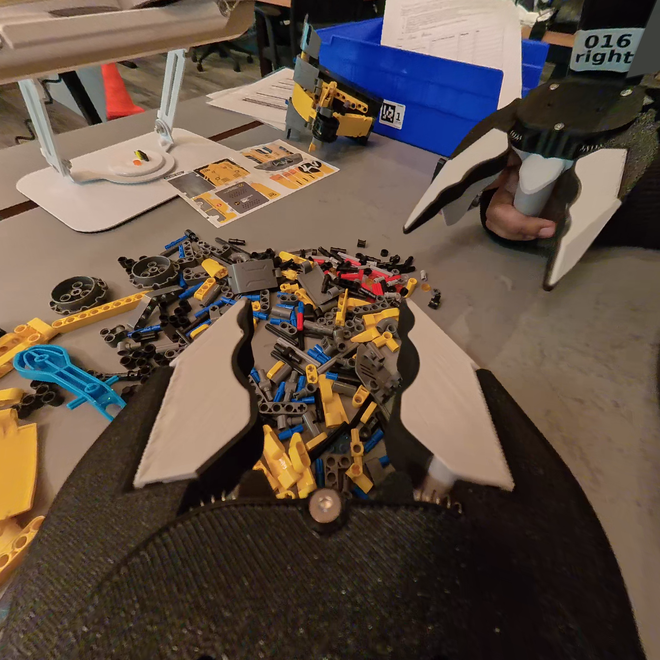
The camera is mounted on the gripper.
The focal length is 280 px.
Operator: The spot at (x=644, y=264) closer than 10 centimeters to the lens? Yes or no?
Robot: No.
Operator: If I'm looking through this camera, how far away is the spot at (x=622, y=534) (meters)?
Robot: 0.152 meters.
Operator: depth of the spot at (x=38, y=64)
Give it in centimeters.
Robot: 18.9 centimeters.
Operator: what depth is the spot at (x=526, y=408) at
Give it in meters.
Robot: 0.192 meters.
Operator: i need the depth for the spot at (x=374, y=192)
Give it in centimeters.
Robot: 34.9 centimeters.
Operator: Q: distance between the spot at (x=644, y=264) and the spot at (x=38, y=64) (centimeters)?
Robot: 54.5 centimeters.
